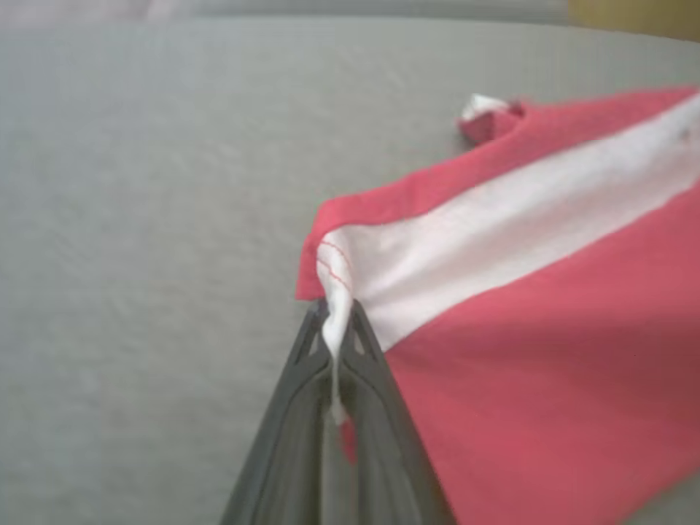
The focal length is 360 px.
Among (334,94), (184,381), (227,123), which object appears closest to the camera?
(184,381)

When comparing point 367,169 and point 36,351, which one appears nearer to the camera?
point 36,351

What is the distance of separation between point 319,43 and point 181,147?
13.9 centimetres

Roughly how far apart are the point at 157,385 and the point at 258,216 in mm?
71

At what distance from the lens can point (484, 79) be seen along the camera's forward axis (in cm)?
22.3

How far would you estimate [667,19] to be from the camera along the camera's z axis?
47.6 centimetres

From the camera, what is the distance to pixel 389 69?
0.224 m

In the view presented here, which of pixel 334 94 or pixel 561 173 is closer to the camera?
pixel 561 173

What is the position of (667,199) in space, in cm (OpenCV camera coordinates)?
(14.1, -2.8, 16.0)

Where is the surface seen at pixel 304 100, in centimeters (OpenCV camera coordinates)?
(-2.5, -8.8, 19.5)

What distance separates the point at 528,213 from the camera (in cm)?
14.6

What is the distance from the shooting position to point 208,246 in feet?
0.431

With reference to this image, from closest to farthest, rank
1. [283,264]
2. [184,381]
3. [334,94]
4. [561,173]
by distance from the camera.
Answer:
[184,381] < [283,264] < [561,173] < [334,94]

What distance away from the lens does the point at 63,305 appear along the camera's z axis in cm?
11.3

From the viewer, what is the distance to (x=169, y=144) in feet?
0.541

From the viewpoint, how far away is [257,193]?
148 millimetres

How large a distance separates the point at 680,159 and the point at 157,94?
262 mm

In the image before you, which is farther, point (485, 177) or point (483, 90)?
point (483, 90)

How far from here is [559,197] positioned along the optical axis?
0.150m

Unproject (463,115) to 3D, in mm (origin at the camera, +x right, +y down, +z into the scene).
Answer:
(58, -75, 188)

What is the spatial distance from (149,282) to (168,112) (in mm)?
107

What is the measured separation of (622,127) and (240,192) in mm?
173

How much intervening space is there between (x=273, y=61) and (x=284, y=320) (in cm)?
18.2
